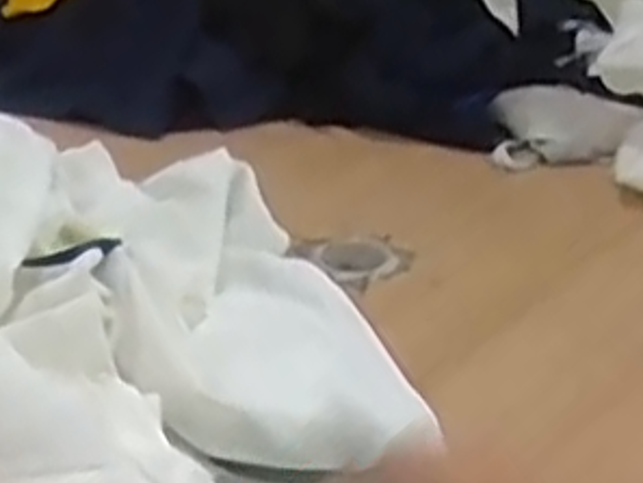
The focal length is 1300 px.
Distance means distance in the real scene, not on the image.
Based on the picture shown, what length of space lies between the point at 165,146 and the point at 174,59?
0.443 ft

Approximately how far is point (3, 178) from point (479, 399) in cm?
33.5

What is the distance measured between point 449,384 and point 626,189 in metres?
0.306

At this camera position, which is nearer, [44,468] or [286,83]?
[44,468]

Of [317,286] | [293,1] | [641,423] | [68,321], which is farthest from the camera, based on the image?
[293,1]

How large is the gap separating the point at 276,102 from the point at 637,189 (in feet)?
1.129

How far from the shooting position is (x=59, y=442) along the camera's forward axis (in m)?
0.600

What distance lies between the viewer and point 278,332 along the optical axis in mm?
858

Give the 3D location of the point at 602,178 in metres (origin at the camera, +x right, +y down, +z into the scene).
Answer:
(0.233, -0.052, 1.081)

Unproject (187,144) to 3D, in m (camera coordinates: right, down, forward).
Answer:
(-0.119, -0.087, 1.148)

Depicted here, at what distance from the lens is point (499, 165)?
3.722 ft

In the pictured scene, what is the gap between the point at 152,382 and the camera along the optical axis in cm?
70.8

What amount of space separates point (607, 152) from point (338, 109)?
0.246 m

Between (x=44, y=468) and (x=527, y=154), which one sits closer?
(x=44, y=468)

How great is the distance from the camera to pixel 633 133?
1.098 m

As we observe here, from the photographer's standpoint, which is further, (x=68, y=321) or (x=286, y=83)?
(x=286, y=83)

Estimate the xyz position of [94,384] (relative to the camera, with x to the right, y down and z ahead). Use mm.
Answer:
(-124, 78, 709)

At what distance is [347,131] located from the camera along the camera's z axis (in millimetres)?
1191

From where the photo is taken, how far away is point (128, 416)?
679 mm

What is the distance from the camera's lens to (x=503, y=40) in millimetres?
1160

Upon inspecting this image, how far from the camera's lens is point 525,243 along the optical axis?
111.9 cm

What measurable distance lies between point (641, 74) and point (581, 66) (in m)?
0.054

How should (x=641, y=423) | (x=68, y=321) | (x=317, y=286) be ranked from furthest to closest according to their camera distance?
(x=317, y=286) > (x=641, y=423) > (x=68, y=321)
